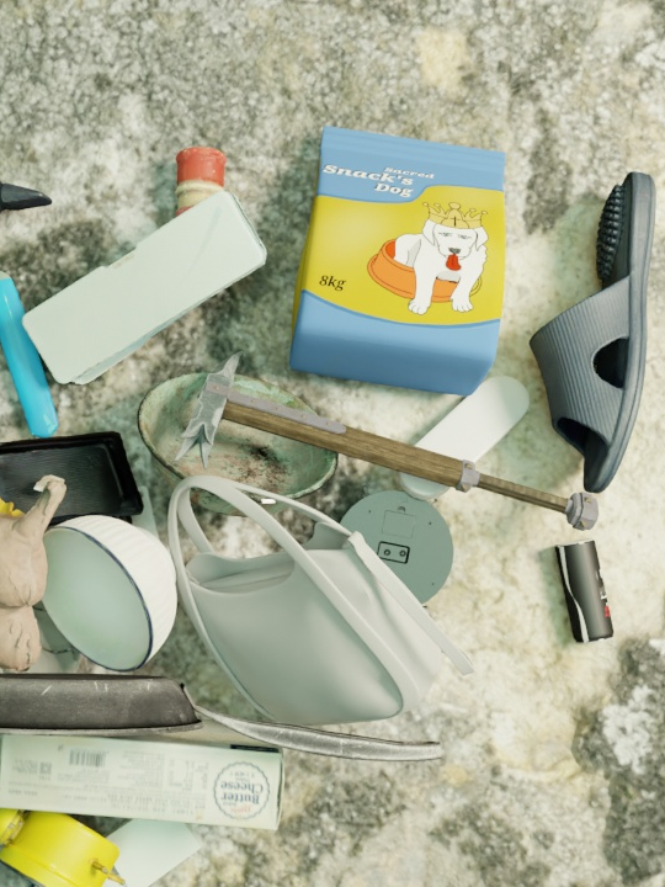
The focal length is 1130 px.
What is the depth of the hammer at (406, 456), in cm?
86.1
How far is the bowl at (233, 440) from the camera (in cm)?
87.5
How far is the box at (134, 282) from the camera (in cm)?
89.1
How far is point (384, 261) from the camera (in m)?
0.850
